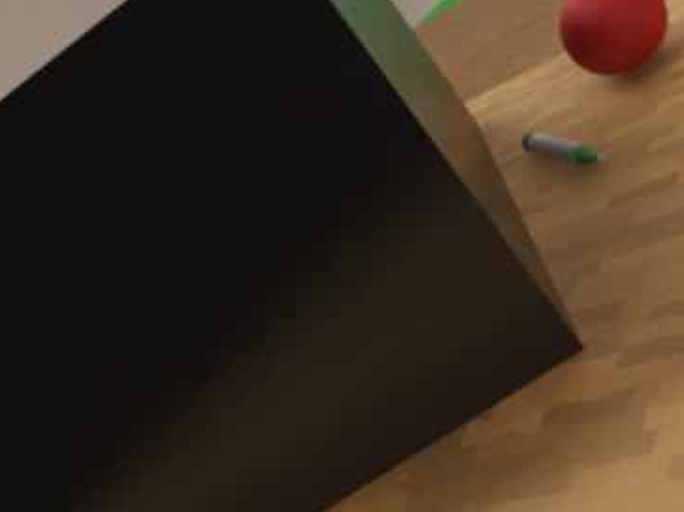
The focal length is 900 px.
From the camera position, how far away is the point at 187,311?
0.373 metres

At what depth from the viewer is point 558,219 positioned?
0.492 m

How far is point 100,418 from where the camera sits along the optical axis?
1.291 feet

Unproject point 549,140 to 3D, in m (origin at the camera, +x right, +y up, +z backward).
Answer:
(0.130, 0.073, -0.559)

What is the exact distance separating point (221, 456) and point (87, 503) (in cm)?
6.5

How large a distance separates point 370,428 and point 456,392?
1.62 inches

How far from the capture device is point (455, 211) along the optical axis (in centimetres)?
35.4

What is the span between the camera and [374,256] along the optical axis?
14.26 inches

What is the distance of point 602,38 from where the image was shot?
0.570m

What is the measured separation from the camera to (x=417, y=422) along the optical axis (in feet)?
1.285

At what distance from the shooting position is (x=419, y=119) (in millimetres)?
345

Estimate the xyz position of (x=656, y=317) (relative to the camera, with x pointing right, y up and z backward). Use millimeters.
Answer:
(128, -25, -361)

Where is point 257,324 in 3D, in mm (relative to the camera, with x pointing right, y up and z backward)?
(-35, -28, -375)

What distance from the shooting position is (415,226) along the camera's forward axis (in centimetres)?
35.7
